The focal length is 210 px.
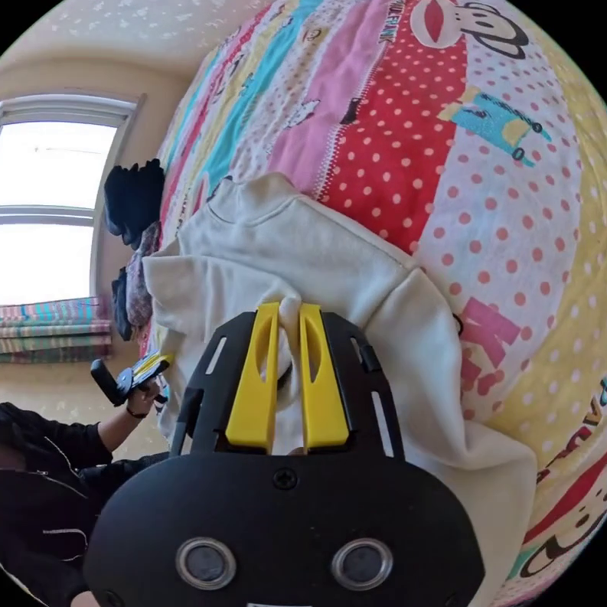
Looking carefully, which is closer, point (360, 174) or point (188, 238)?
point (360, 174)

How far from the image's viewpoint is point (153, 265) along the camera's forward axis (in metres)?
0.357

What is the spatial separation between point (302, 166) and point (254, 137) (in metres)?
0.167

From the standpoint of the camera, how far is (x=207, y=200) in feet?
1.250

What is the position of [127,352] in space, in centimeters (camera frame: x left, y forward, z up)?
(177.6, 166.9, -48.2)

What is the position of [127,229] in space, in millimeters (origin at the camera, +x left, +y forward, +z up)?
(779, 725, 347)

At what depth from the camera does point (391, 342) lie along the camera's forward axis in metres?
0.146

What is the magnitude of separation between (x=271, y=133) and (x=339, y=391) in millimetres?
365

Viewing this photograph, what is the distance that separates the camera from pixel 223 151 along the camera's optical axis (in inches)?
14.21

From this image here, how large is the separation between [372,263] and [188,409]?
0.140 m

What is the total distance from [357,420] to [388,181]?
183 millimetres

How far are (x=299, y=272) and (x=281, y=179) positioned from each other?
10.6 centimetres

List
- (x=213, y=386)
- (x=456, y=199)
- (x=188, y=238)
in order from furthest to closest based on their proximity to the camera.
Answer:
(x=188, y=238) > (x=456, y=199) > (x=213, y=386)

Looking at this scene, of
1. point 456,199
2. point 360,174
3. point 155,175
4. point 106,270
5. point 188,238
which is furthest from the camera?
point 106,270

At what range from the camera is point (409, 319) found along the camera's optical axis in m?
0.134

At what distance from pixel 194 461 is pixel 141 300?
825 millimetres

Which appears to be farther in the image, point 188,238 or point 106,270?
point 106,270

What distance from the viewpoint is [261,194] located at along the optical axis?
21.4cm

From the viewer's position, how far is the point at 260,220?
215 millimetres

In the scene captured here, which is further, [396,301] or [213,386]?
[396,301]

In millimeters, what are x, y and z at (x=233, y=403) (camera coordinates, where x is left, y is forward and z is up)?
(24, 65, -34)

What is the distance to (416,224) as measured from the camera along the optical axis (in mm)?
150

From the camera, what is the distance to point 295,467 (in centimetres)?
4.5
